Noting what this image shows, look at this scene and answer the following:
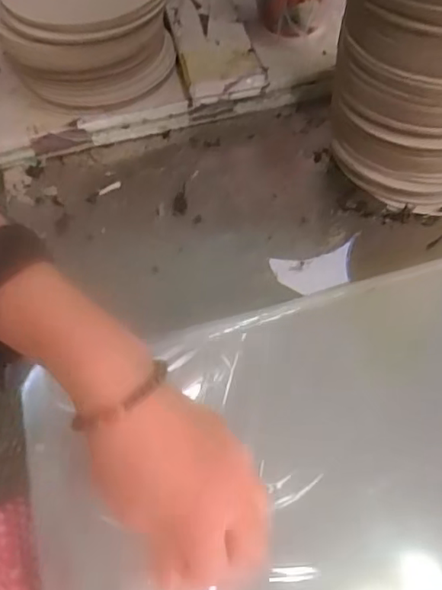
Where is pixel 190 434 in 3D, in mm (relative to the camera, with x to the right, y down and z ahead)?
(-15, 68, 297)

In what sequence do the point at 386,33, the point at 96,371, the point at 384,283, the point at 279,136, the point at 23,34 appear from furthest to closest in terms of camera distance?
1. the point at 279,136
2. the point at 23,34
3. the point at 384,283
4. the point at 386,33
5. the point at 96,371

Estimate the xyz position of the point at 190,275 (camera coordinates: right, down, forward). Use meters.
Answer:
(-0.022, -0.015, 0.457)

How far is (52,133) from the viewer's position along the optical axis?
0.539 meters

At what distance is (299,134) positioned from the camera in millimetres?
551

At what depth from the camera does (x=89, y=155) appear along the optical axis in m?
0.550

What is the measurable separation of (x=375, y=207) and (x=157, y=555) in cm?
31.7

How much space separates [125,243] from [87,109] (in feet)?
0.478

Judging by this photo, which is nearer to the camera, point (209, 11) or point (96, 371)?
point (96, 371)

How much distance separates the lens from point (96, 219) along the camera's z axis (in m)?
0.500

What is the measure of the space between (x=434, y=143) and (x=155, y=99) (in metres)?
0.255

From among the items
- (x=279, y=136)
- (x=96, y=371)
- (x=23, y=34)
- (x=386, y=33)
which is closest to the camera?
(x=96, y=371)

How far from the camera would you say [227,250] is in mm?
474

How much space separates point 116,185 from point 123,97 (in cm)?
8.6

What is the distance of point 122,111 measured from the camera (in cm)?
54.5

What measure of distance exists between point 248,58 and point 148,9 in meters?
0.100

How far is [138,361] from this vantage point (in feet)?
0.966

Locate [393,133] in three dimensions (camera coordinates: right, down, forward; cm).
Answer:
(13.2, -12.3, 44.6)

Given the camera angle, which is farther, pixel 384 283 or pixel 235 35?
pixel 235 35

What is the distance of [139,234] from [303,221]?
0.136 m

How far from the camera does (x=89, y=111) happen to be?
542mm

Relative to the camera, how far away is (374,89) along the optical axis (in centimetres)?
43.1
